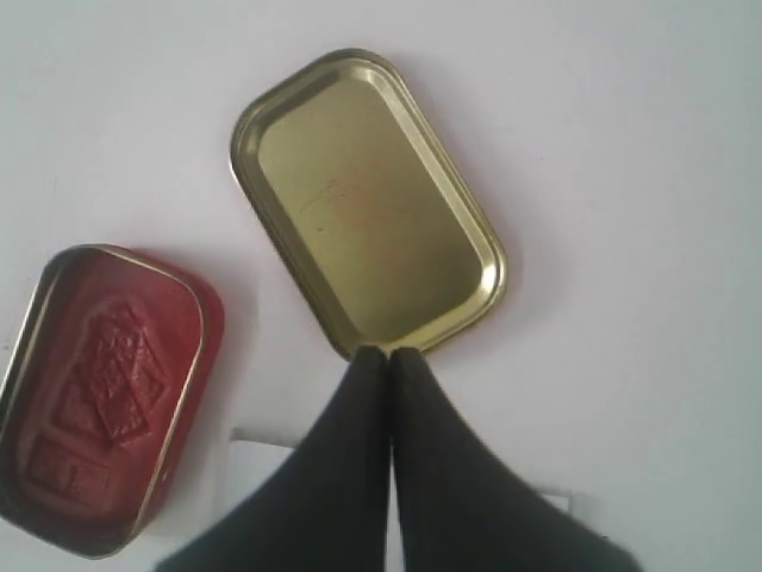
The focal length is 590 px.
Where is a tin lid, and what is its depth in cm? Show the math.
Position in the image: (363, 203)
Opposite edges: (286, 80), (445, 340)
Apparent size = √((445 − 286)² + (340 − 80)²) = 305 px
True size ≈ 14.2 cm
Depth = focal length × true size / apparent size = 590 × 14.2 / 305 = 27.5 cm
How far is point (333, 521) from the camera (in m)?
0.064
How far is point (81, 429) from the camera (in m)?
0.270
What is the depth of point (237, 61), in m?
0.286
